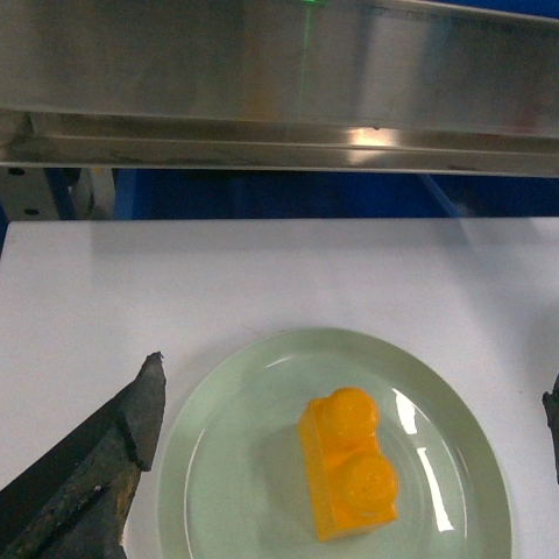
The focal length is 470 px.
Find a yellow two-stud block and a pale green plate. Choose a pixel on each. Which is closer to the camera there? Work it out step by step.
Yellow two-stud block: pixel (349, 475), depth ≈ 20.4 cm
Pale green plate: pixel (231, 466), depth ≈ 24.6 cm
Compare the depths: 20.4 < 24.6
Answer: yellow two-stud block
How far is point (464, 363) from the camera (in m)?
0.321
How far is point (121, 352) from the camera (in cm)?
27.9
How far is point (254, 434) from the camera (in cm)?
25.8
